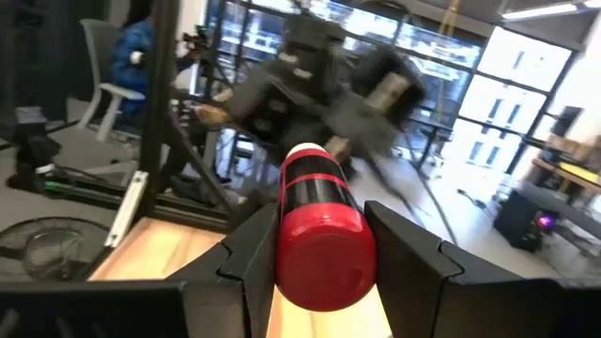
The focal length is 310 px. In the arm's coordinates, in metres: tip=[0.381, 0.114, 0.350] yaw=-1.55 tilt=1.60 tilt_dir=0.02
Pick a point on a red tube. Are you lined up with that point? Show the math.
Red tube: pixel (326, 243)
Where the gripper would land if it went straight down: (328, 218)
Offset right in the image ≈ -0.003 m
Offset up in the image ≈ -0.020 m
Image right, in the arm's axes = (cos(yaw), sin(yaw)) = (cos(-1.55), sin(-1.55)) = (0.021, -1.000)
Image up, in the arm's axes = (-sin(yaw), cos(yaw)) = (1.000, 0.021)
Move = offset right · image right + offset up · image up = -0.003 · (0.021, -1.000) + (-0.020) · (1.000, 0.021) = (-0.020, 0.003) m
New position = tip + move = (0.381, 0.114) + (-0.020, 0.003) = (0.361, 0.117) m
Distance to move = √((-0.020)² + 0.003²) = 0.02022 m
Lined up (within 0.02 m)? 0.02022 ≥ 0.02, so no
